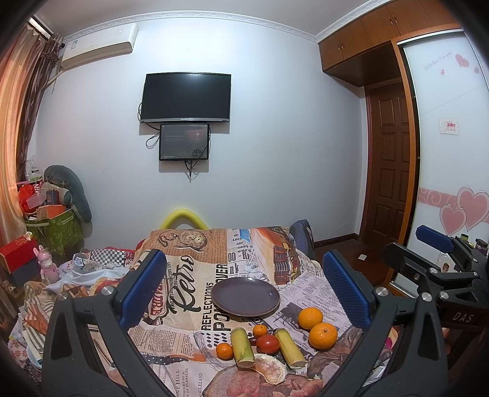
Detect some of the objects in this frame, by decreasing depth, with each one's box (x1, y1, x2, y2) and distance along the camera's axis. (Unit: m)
1. small black monitor: [159, 124, 210, 161]; 1.336 m
2. black television: [141, 72, 231, 122]; 1.253 m
3. dark gray plate: [211, 277, 280, 317]; 0.485 m
4. orange fruit: [298, 307, 323, 330]; 0.361 m
5. orange fruit: [252, 325, 268, 338]; 0.338 m
6. orange fruit: [308, 323, 338, 350]; 0.292 m
7. red tomato: [256, 334, 280, 354]; 0.283 m
8. orange fruit: [216, 343, 233, 360]; 0.272 m
9. sugarcane piece: [231, 328, 255, 368]; 0.252 m

